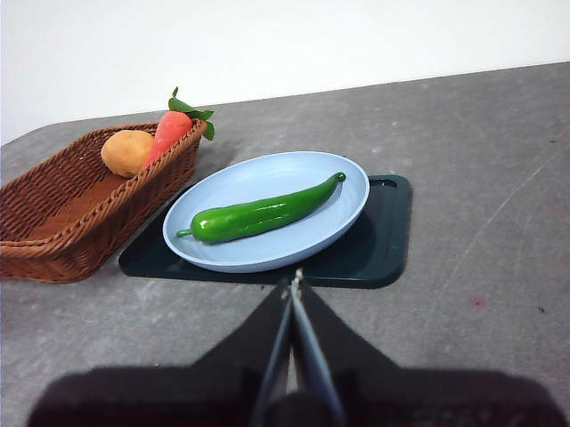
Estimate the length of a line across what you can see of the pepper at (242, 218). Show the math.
Physical size ≈ 15.1 cm
Edge pixels: (178, 237), (332, 193)
Apparent size = √((332 - 178)² + (237 - 193)²) = 160 px
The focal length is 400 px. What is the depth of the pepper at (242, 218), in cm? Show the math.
Depth = focal length · physical size / apparent size = 400 · 15.1 / 160 = 37.8 cm
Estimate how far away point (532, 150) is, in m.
0.42
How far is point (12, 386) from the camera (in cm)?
28.5
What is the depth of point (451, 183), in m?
0.40
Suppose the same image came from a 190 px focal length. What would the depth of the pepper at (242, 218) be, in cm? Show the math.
Depth = focal length · physical size / apparent size = 190 · 15.1 / 160 = 17.9 cm
